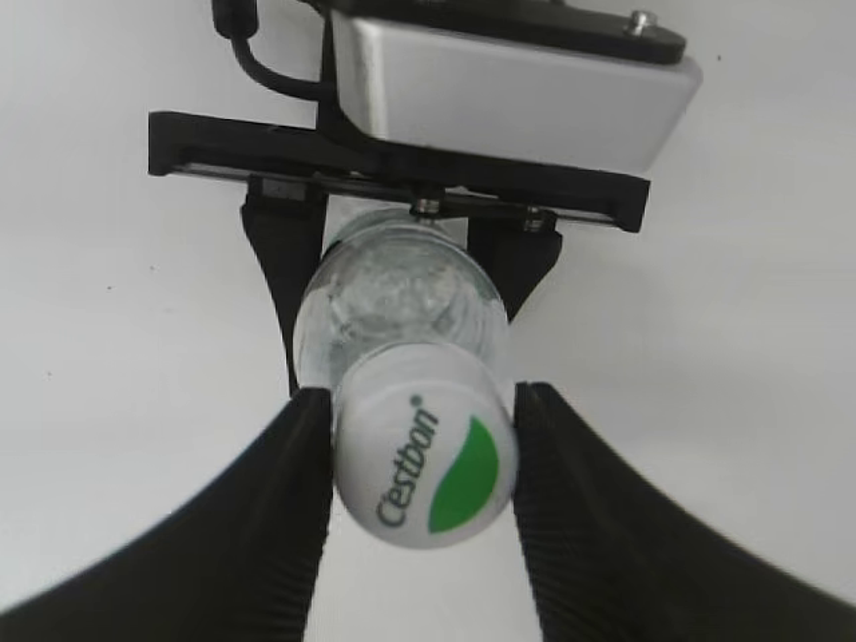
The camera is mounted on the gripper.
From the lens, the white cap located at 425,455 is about ten centimetres away.
